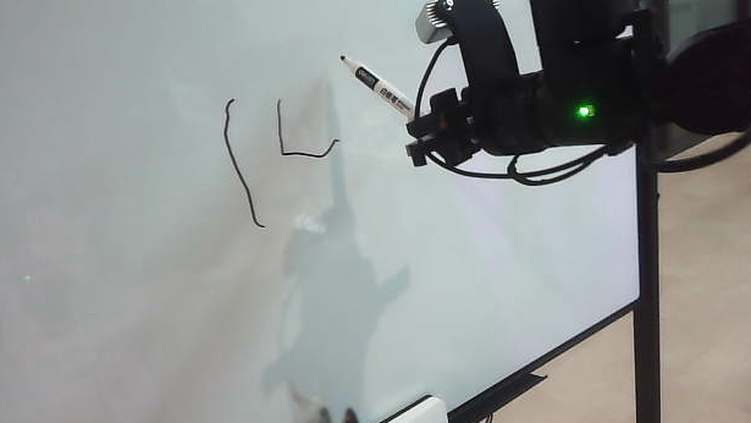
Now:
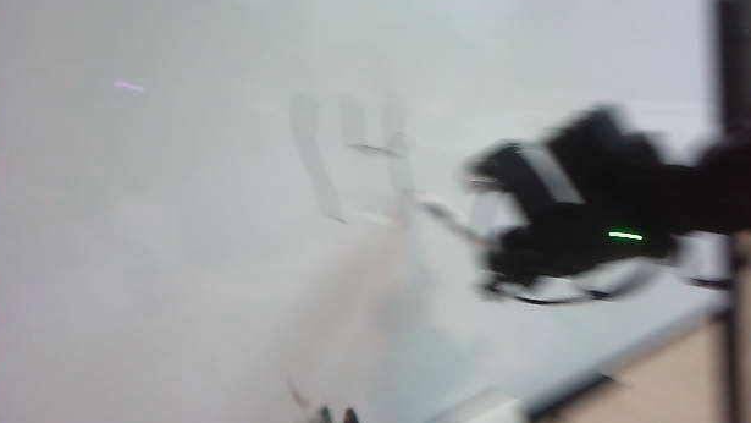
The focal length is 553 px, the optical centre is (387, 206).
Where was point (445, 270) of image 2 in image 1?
[364, 272]
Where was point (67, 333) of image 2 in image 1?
out of view
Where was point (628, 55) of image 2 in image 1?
hidden
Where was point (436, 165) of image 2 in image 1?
[353, 164]
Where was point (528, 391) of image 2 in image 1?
[449, 391]
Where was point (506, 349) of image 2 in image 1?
[426, 349]
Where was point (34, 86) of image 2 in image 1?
out of view
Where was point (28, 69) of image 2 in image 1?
out of view
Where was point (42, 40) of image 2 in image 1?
out of view
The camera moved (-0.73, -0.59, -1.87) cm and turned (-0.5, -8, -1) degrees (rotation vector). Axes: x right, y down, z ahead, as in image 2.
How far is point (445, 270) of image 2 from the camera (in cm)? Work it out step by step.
Match in image 1: (364, 272)
Lens distortion: small
Corrected for the turn = (364, 272) rotated by (0.5, 8, 1) degrees = (440, 268)
Shift in x = 440 - 445 = -5 px, too small to triangulate
Estimated depth ~ 67.9 cm
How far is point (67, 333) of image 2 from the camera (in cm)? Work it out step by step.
Match in image 1: out of view, so can't triangulate
Estimated depth ~ 51.4 cm
